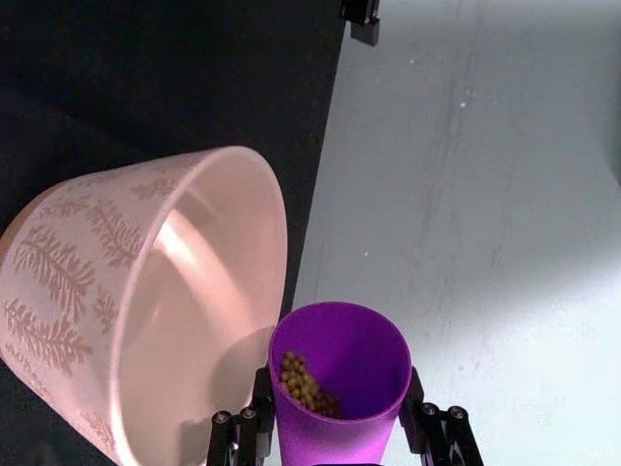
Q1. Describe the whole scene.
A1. A purple cup with small round tan pieces inside is held between black gripper fingers. To its left is a pale pink container decorated with leafy sprigs, seen tilted against a dark background. The right side is a light grey surface with some marks and specks.

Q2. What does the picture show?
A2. A gripper holds a purple cup with small tan beads or pellets in it, next to a pale pink container with a leafy pattern.

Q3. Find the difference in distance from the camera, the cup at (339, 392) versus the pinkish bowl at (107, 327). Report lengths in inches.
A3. 2.7

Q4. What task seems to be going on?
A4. The gripper seems to be pouring small pellets from one container into another.

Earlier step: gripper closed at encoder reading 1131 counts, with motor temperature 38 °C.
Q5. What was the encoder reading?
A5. The encoder reading was 1131 counts.

